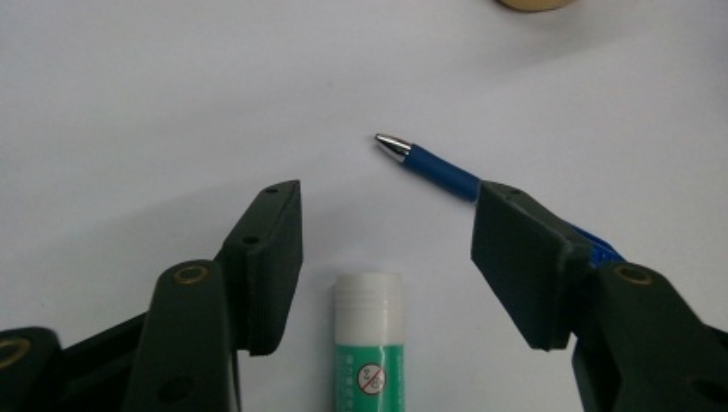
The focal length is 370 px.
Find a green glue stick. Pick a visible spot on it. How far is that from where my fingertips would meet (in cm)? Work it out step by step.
Where the fingertips would meet: at (396, 212), depth ≈ 11.2 cm
Green glue stick: at (368, 299), depth ≈ 13.3 cm
Forward = object depth - fingertip depth = 13.3 - 11.2 = 2.1 cm
Right of the fingertips ≈ -0.8 cm
Down from the fingertips ≈ 3.1 cm
Straight-line distance = sqrt(forward^2 + right^2 + down^2) = sqrt(2.1^2 + (-0.8)^2 + 3.1^2) = 3.8 cm
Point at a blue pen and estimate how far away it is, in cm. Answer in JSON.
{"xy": [443, 174], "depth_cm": 16.8}
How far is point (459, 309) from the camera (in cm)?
16.5
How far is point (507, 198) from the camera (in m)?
0.10
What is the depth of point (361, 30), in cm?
18.5
